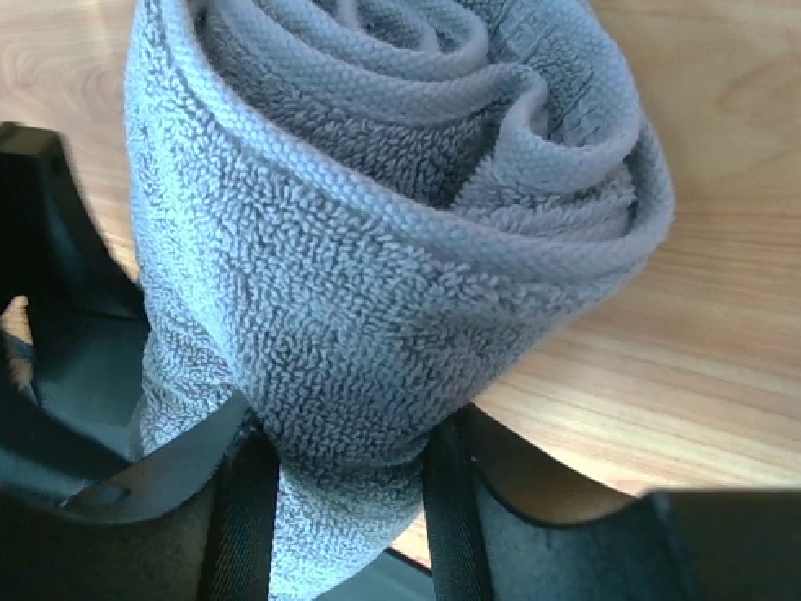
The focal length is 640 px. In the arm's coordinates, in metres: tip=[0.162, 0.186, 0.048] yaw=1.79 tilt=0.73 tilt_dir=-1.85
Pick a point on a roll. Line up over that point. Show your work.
Roll: pixel (380, 151)
Spot straight below the gripper: (438, 312)
Error right in the picture ~ 0.017 m, after correcting for the viewing angle (in raw pixels, the point is left of the landing spot)
Error up in the picture ~ 0.062 m
Picture right, in the arm's axes = (cos(yaw), sin(yaw)) = (cos(1.79), sin(1.79)) = (-0.217, 0.976)
Picture up, in the arm's axes = (-sin(yaw), cos(yaw)) = (-0.976, -0.217)
Move = error right * picture right + error up * picture up = 0.017 * (-0.217, 0.976) + 0.062 * (-0.976, -0.217) = (-0.064, 0.003) m
New position = tip + move = (0.162, 0.186) + (-0.064, 0.003) = (0.098, 0.189) m
Distance to move = sqrt((-0.064)**2 + 0.003**2) = 0.064 m
Lined up before the move (within 0.02 m)? 0.064 >= 0.02, so no
